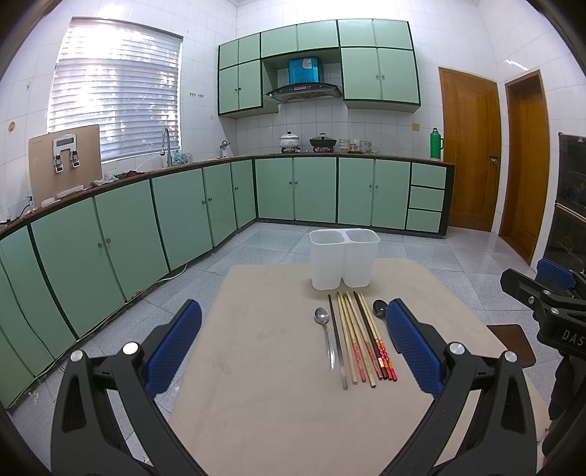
(1) Estimate the distance between the camera and the white two-compartment holder. In m, please.
Solution: 0.47 m
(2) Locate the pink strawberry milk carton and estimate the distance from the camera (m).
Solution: not in this picture
(3) What's the straight distance from the spot at (421, 126) over to the spot at (451, 138) in m?
Solution: 0.42 m
(4) So which is further, the spot at (149, 140) or the spot at (212, 386)?
Solution: the spot at (149, 140)
(5) What's the depth to the black spoon at (379, 307) in m?
Solution: 0.42 m
